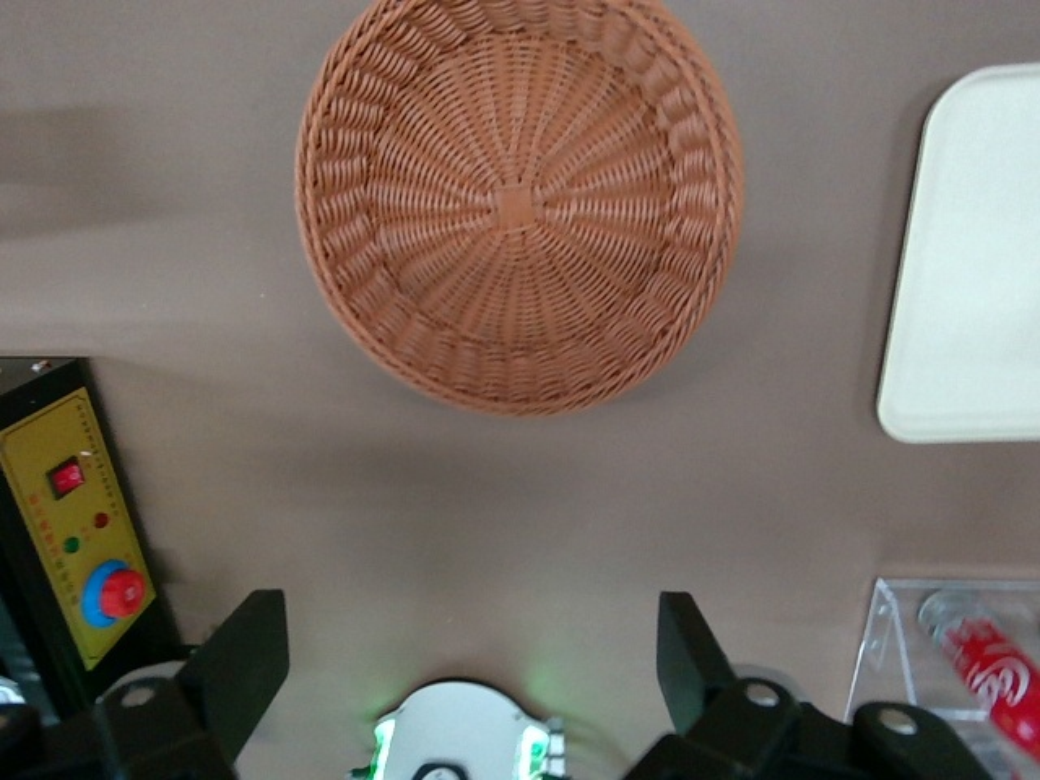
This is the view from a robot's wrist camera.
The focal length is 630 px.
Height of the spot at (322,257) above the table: 5.5 cm
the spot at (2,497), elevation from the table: 12.0 cm
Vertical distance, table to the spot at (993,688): 10.0 cm
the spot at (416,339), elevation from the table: 3.1 cm
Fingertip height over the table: 35.1 cm
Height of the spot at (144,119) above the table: 0.0 cm
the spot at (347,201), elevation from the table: 2.9 cm
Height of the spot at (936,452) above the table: 0.0 cm
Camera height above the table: 47.7 cm
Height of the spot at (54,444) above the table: 6.4 cm
